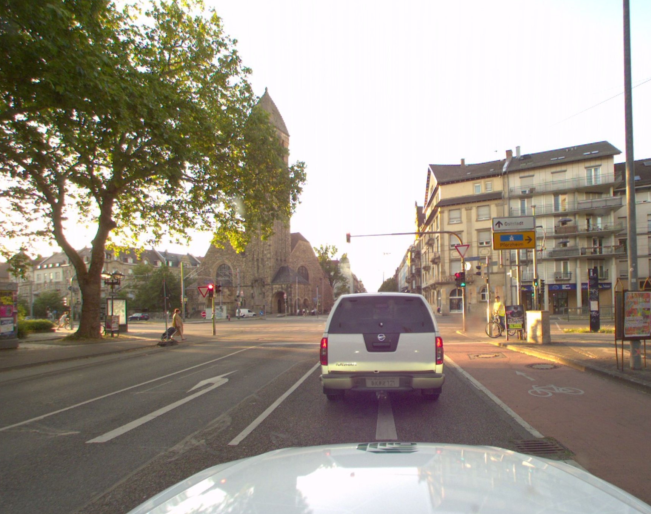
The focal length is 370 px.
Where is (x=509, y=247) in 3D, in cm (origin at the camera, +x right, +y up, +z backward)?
(664, 37, -1239)

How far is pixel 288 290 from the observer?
7737 centimetres

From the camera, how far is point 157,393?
707 cm

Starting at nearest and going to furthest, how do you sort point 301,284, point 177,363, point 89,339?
point 177,363, point 89,339, point 301,284

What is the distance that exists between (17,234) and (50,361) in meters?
16.5

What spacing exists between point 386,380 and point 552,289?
4639 cm

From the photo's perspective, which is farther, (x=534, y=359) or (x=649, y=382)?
(x=534, y=359)

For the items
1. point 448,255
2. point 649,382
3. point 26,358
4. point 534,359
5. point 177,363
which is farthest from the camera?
point 448,255

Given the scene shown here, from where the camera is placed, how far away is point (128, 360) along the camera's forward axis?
43.4 feet

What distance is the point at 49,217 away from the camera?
24058 millimetres

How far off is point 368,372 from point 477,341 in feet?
30.9

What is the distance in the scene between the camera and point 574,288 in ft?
143

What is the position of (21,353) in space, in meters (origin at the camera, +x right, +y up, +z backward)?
(-11.28, -3.72, -15.49)

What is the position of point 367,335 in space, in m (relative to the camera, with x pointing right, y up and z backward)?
(0.61, -1.09, -5.03)

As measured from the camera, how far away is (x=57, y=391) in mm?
8163

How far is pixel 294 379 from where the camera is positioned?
7.44m

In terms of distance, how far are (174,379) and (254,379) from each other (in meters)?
2.06

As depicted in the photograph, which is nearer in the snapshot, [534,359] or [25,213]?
[534,359]

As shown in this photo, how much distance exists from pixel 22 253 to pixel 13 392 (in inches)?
850

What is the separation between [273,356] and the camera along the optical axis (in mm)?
11478

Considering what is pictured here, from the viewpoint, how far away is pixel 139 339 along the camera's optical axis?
72.1 ft

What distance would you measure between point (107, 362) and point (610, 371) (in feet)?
47.9

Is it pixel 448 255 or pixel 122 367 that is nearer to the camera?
pixel 122 367
